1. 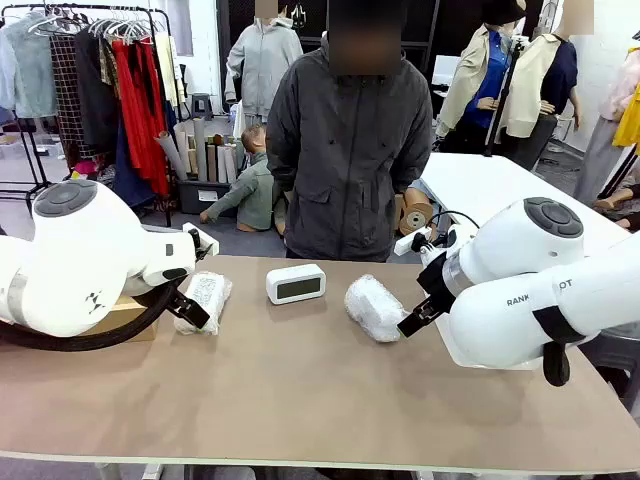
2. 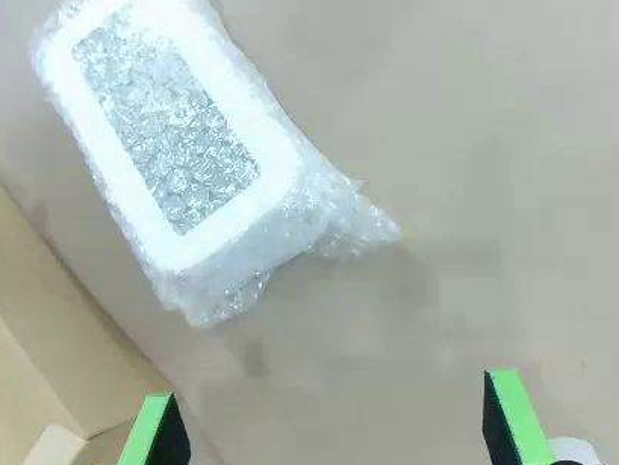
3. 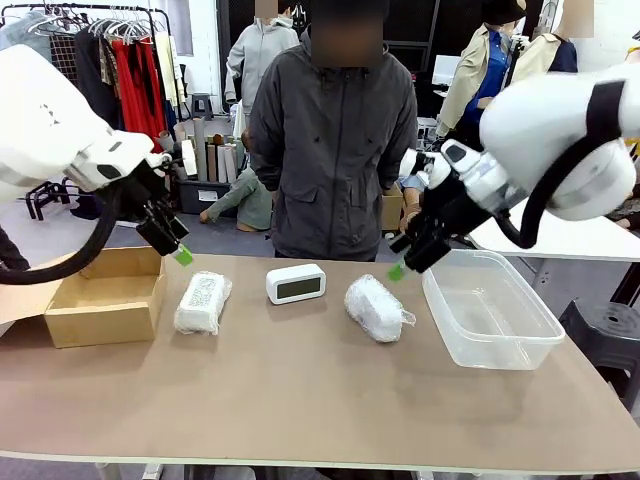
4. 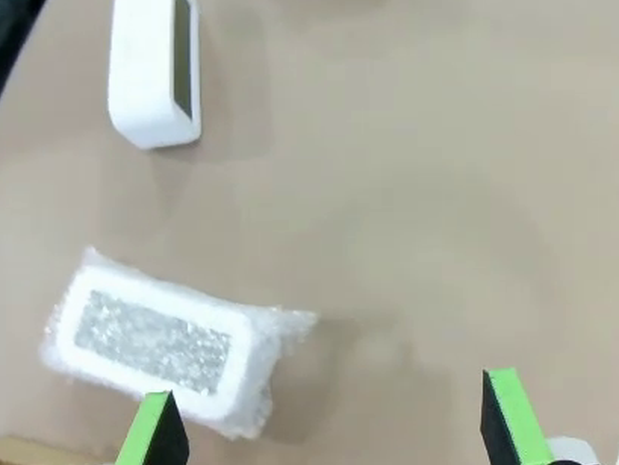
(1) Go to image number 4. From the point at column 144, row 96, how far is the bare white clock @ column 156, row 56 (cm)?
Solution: 3.1 cm.
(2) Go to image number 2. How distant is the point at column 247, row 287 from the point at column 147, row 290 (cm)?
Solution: 5.8 cm.
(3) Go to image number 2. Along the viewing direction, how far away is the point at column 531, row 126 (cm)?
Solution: 24.1 cm.
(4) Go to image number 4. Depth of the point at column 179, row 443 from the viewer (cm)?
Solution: 13.5 cm.
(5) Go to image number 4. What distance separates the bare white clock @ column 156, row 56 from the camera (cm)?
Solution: 36.8 cm.
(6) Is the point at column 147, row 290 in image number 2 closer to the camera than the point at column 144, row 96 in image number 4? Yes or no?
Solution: Yes.
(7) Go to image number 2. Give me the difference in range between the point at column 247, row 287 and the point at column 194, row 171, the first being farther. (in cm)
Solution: 3.8 cm.
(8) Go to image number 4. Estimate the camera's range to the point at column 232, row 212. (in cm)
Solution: 41.5 cm.
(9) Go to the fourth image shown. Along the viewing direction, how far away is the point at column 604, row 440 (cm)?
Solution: 35.1 cm.
